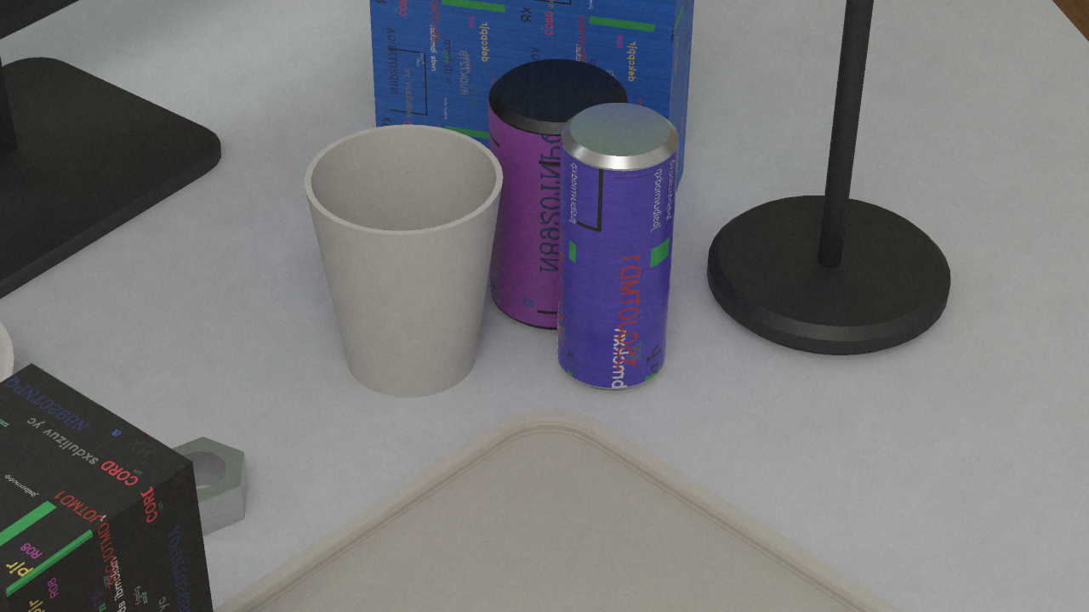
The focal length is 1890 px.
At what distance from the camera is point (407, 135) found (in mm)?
902

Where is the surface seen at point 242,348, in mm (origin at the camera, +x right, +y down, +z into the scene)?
(-149, 21, 933)

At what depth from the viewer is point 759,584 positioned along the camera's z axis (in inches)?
31.72

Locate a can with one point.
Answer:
[615,244]

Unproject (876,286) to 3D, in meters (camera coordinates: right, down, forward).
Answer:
(0.166, -0.010, 0.949)

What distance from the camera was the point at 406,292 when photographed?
2.807ft

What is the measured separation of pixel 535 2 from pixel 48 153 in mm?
298

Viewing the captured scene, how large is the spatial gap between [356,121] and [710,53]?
0.23m

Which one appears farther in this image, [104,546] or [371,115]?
[371,115]

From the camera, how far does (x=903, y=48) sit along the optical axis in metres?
1.18

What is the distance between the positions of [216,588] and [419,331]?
152 mm

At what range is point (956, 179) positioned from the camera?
3.474ft

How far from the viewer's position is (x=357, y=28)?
118.8 centimetres

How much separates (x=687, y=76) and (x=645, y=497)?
0.27 meters

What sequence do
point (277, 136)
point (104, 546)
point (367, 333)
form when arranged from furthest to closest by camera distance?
point (277, 136)
point (367, 333)
point (104, 546)

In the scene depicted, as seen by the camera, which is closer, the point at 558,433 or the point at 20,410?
the point at 20,410

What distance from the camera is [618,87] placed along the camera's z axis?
0.90 meters

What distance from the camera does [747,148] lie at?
42.61 inches
